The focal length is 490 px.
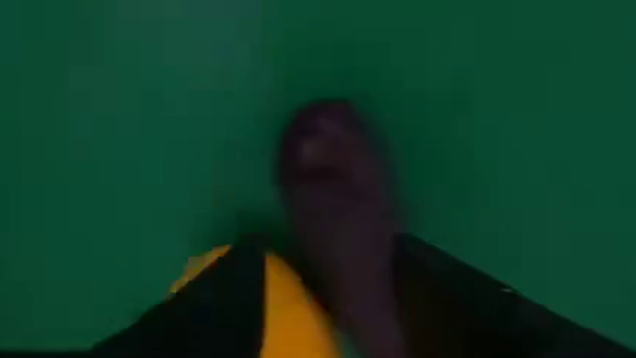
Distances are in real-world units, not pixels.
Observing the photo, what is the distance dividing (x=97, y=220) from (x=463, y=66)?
0.164 metres

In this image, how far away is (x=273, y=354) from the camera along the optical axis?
0.525 feet

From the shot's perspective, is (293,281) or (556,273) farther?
(556,273)

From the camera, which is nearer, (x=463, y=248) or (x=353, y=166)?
(x=353, y=166)

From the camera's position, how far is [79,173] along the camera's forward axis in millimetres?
201

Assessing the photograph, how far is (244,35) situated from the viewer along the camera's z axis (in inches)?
7.39

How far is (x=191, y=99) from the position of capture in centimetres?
19.3

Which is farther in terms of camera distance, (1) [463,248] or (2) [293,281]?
(1) [463,248]

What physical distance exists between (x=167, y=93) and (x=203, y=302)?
14.1cm

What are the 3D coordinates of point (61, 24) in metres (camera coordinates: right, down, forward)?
(-0.104, -0.063, 0.188)

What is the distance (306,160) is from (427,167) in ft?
0.181

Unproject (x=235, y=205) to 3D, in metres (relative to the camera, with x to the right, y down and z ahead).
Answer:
(-0.035, 0.011, 0.202)

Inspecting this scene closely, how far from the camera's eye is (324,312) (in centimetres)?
18.4

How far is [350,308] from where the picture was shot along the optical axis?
0.606 ft

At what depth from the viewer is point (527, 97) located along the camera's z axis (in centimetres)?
19.0

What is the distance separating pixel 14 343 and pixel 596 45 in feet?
0.916

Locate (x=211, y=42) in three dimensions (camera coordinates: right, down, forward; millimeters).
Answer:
(-42, -54, 189)

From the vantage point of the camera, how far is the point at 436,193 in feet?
0.653

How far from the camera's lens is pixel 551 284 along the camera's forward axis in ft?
0.676

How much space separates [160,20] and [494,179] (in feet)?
0.483
